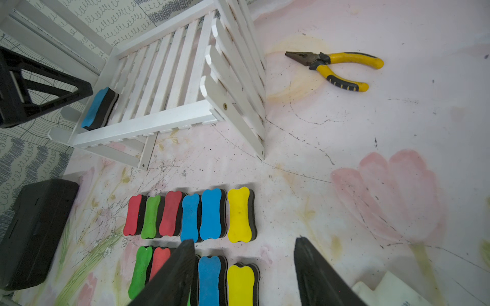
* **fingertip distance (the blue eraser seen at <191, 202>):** 0.22 metres
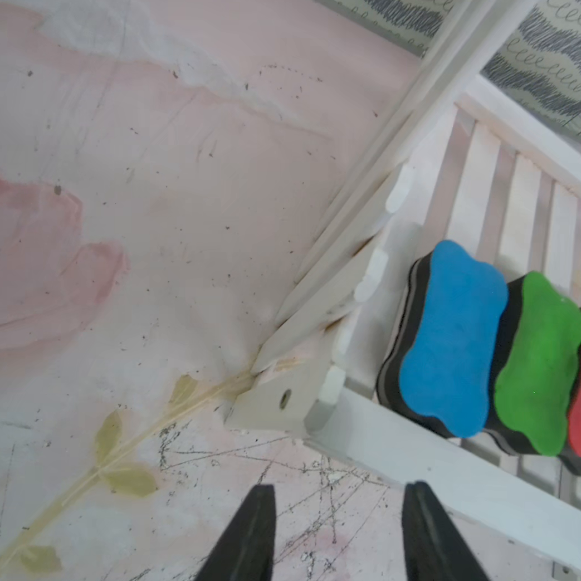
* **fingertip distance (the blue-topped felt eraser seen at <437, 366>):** 0.06 metres
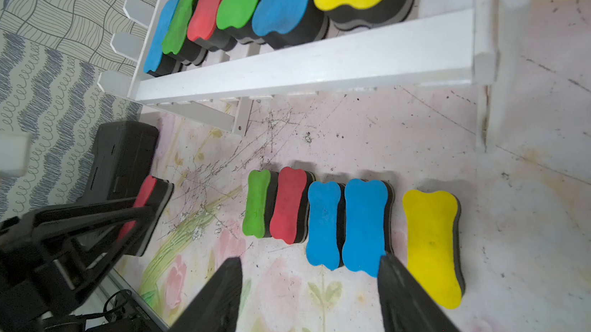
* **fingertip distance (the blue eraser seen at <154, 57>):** 0.21 metres
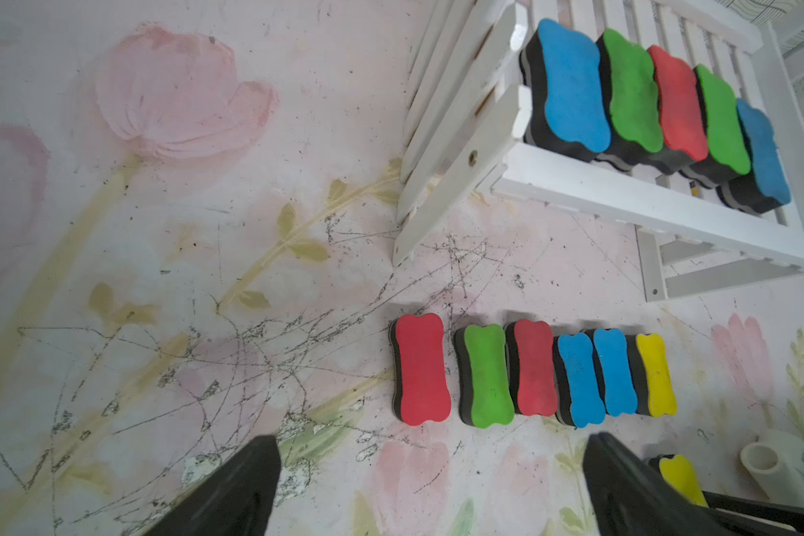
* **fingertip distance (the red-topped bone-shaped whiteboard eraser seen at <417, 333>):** 0.14 metres
